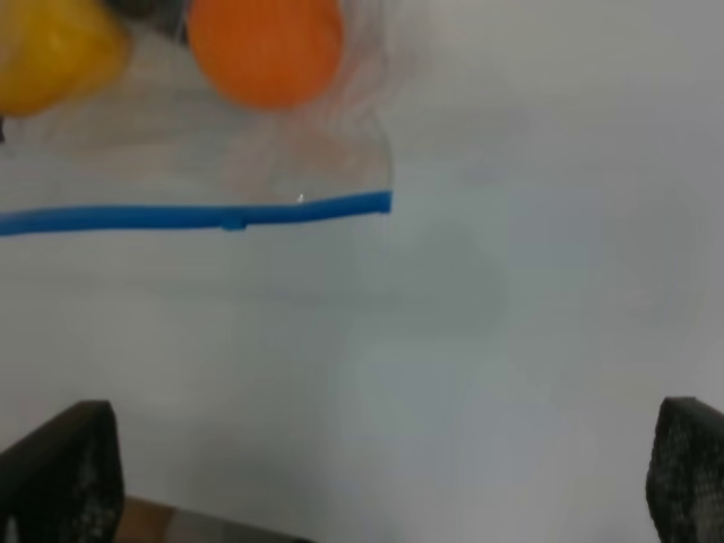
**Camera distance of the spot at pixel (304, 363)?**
Somewhere near 40.2 centimeters.

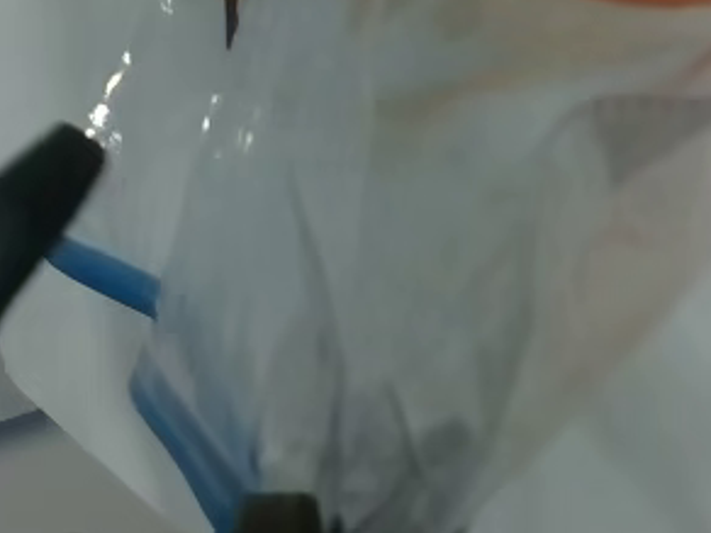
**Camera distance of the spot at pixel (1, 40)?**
Somewhere near 74.0 centimeters.

